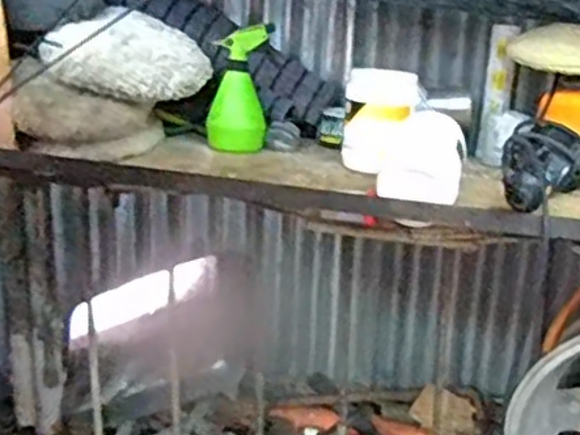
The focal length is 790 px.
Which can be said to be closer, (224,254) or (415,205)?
(415,205)

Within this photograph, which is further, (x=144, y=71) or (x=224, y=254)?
(x=224, y=254)

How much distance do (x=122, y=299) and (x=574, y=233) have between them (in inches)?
36.53

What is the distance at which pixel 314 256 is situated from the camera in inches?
57.96

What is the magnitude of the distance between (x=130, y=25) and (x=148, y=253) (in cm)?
50.5

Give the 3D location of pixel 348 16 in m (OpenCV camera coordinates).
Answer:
(0.105, -0.346, 1.384)

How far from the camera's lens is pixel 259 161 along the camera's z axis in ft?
3.830

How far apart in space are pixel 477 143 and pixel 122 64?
555 millimetres

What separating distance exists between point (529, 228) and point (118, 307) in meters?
0.889

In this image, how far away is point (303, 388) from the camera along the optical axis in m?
1.499

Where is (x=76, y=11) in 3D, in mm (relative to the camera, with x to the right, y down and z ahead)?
(-307, -299, 1203)

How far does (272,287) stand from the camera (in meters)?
1.496

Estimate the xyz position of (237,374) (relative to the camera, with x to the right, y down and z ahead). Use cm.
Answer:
(-9.7, 29.8, 149.2)

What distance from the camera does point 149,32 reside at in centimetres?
121.6

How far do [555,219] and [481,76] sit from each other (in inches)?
17.84

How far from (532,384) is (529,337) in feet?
1.142

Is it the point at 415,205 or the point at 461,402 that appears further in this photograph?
the point at 461,402

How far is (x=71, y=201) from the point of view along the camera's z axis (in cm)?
150.4

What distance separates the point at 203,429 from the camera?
1.452 metres

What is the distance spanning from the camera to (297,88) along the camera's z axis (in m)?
1.294

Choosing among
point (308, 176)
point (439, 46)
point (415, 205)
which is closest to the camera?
point (415, 205)

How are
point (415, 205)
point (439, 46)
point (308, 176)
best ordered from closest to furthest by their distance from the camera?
1. point (415, 205)
2. point (308, 176)
3. point (439, 46)

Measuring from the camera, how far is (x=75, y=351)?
1.506 m
